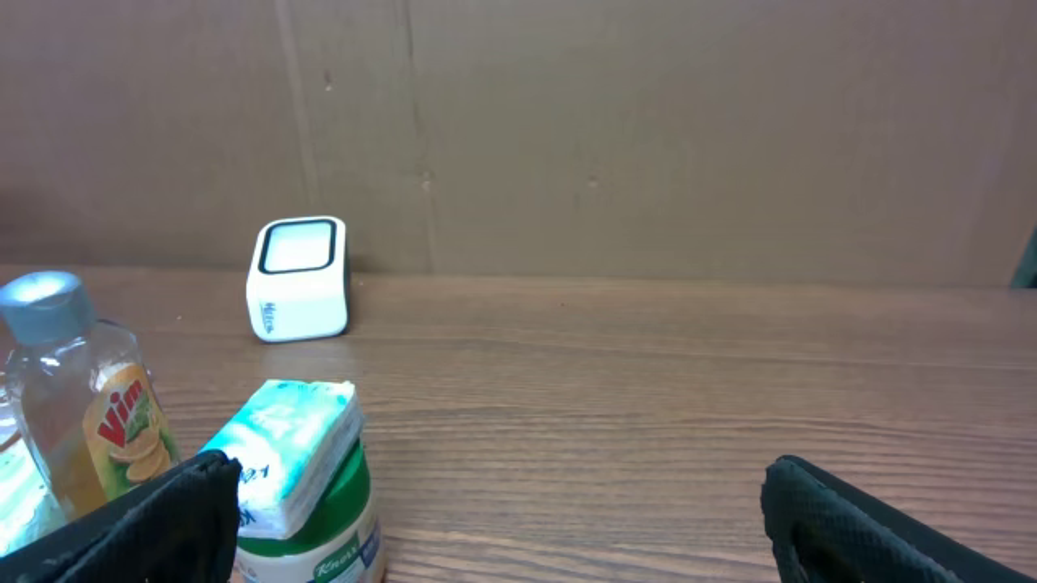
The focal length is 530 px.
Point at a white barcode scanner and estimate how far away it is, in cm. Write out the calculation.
Location: (298, 279)
Edges: (247, 282), (349, 277)
Size in the image = √((349 - 247)² + (282 - 277)²) = 102 px
Actual size ≈ 9.3 cm
Distance from the camera = focal length × actual size / size in the image = 530 × 9.3 / 102 = 48.3 cm
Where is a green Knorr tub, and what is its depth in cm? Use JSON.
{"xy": [308, 527], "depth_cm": 22.0}
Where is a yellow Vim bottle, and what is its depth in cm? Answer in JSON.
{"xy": [81, 412], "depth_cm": 25.0}
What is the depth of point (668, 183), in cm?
57.1
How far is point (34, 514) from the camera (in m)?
0.293
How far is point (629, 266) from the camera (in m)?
0.617
